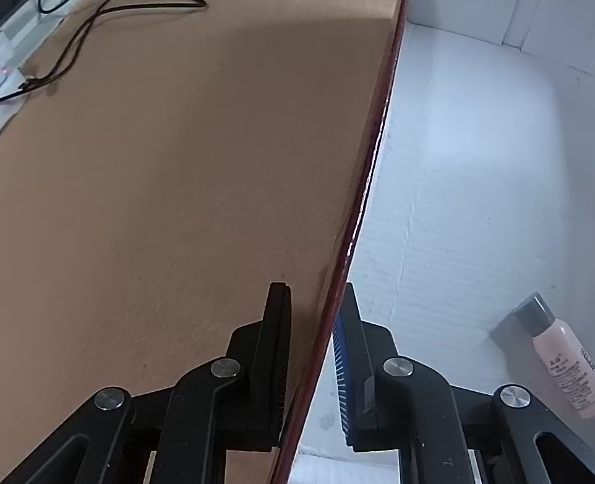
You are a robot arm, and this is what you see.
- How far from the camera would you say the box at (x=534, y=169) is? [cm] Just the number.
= 19.5
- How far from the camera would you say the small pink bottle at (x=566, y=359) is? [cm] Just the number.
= 13.7
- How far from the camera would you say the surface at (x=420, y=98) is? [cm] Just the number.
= 22.0
